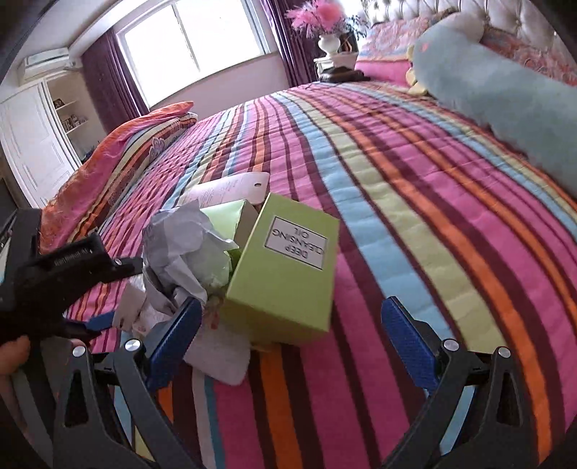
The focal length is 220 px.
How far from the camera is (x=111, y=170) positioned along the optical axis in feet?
1.640

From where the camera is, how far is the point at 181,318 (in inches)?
3.29

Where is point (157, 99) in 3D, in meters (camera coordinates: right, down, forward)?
(-1.653, -1.649, 1.887)

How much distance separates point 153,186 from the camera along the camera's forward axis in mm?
469

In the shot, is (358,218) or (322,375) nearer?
(322,375)

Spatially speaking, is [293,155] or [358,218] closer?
[358,218]

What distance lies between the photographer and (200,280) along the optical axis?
0.118 metres

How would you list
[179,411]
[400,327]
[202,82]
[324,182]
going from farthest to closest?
1. [202,82]
2. [324,182]
3. [179,411]
4. [400,327]

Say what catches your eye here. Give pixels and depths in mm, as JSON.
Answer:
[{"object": "green box", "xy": [289, 271], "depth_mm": 120}]

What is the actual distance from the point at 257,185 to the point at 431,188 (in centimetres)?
19.0

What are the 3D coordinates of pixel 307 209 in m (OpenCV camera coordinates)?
(0.008, -0.020, 0.152)

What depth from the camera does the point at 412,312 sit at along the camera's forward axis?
130mm

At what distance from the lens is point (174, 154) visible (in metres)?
0.642

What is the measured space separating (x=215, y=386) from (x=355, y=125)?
0.451 metres

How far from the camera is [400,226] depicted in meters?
0.185

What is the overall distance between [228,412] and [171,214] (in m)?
0.138

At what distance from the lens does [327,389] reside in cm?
11.3

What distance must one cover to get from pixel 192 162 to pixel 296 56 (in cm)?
212.8
